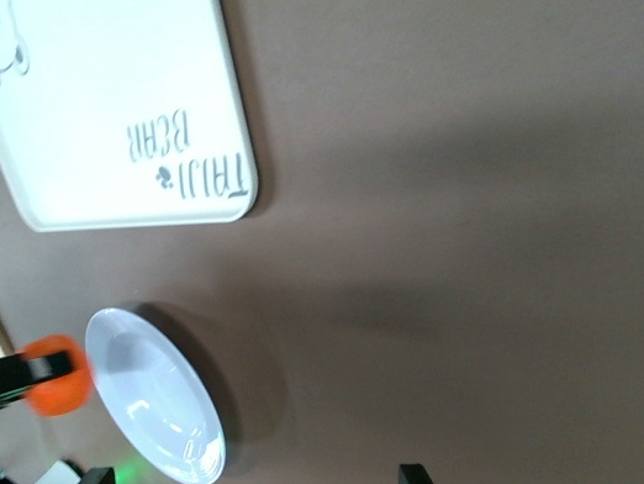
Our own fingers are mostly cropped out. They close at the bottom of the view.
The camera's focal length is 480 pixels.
| the plate at 158,400 offset from gripper (L/R) | 139 mm left |
| the orange at 59,384 left or right of hand | Left |
| the orange at 59,384 axial distance ahead of gripper | 302 mm |
| axial distance tip to the plate at 158,400 | 382 mm |
